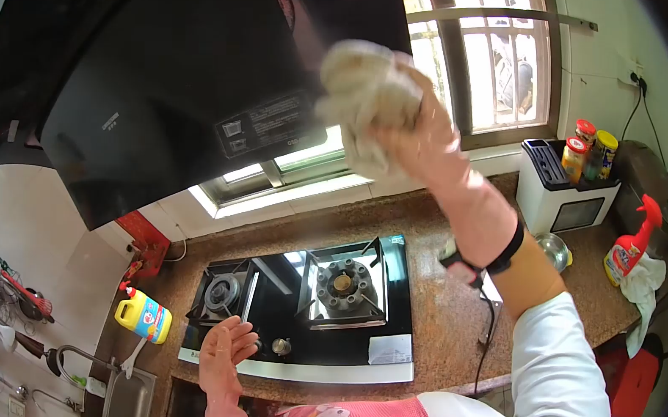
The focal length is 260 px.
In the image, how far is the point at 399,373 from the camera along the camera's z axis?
45.9 centimetres

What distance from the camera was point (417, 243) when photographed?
703 mm

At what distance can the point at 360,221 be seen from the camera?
789mm

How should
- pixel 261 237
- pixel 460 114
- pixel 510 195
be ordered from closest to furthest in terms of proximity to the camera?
pixel 460 114 → pixel 510 195 → pixel 261 237

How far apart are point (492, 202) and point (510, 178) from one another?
1.923 ft

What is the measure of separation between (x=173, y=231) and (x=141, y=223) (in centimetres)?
17.5

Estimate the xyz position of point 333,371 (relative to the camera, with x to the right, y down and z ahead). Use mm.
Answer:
(4, 367, 503)

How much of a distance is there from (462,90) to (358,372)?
28.47 inches

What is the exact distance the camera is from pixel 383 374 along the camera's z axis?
47.2 centimetres

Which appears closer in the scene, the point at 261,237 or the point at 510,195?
the point at 510,195

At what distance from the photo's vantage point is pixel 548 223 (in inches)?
22.01

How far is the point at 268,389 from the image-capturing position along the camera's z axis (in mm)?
522

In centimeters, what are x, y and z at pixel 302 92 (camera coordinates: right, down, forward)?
(-3.1, -12.2, 25.0)

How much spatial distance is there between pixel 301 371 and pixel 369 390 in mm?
169

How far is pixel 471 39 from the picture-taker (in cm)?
55.0

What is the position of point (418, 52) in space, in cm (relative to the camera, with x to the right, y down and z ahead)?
(25.3, -45.5, 62.8)

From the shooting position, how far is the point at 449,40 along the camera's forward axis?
46.8 cm

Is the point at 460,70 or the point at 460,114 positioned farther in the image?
the point at 460,114

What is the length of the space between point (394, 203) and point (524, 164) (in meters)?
0.408

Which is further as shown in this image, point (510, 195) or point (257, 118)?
point (510, 195)

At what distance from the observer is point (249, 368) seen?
1.872ft

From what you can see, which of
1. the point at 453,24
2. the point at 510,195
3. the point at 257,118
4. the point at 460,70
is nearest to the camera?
the point at 257,118

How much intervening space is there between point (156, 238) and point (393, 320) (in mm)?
1025
